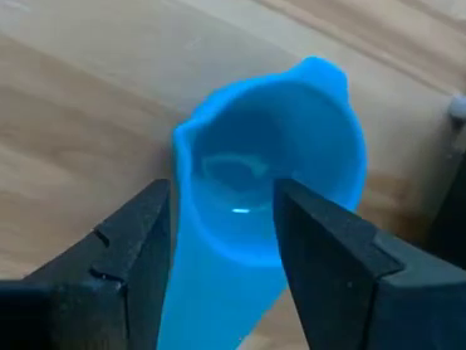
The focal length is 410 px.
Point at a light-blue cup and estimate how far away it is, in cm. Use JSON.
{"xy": [271, 130], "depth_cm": 15.8}
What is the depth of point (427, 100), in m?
0.186
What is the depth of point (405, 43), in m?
0.178
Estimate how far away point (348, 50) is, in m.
0.172
